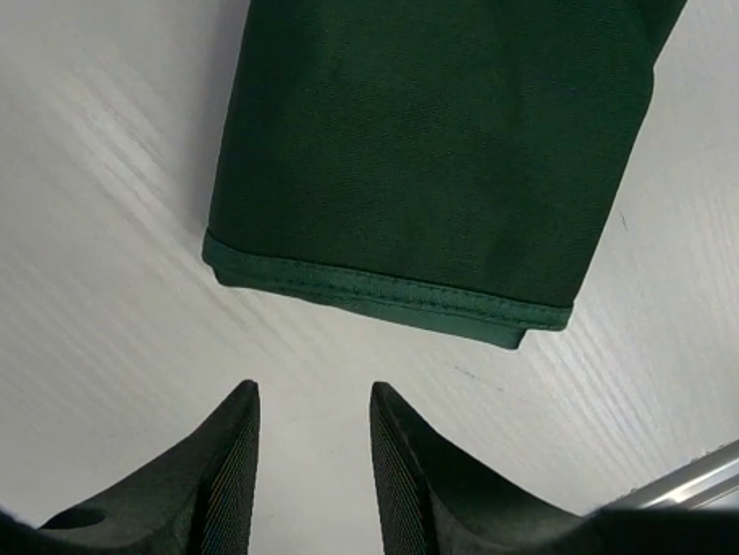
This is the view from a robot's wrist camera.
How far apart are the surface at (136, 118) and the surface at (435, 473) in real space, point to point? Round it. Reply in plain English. 4 inches
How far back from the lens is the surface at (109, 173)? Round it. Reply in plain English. Somewhere near 6 inches.
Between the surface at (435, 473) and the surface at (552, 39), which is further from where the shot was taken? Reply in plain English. The surface at (552, 39) is the farther one.
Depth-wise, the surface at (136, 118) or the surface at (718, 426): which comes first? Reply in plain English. It's the surface at (136, 118).
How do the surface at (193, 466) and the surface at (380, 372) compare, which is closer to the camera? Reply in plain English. That would be the surface at (193, 466).
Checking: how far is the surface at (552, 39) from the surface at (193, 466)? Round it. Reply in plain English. roughly 5 inches
